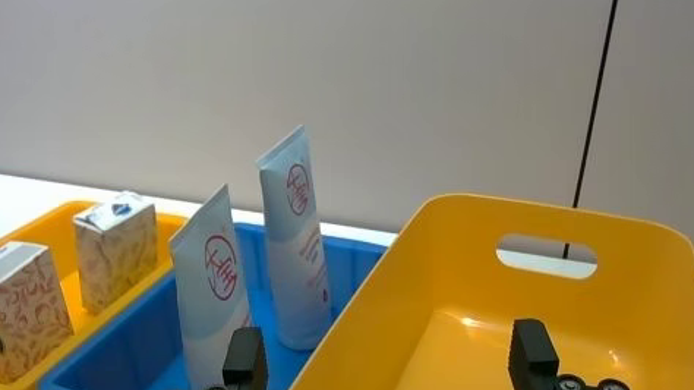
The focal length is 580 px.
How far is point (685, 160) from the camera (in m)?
0.518
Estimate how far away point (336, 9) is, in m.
0.541
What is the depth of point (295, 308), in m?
0.434
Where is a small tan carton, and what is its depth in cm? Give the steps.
Position in the image: (114, 252)
Opposite edges: (78, 254), (155, 250)
Size in pixels = √((155 - 78)² + (254 - 250)²) = 77 px
Physical size ≈ 6.4 cm
Depth = focal length × physical size / size in pixels = 580 × 6.4 / 77 = 48.2 cm
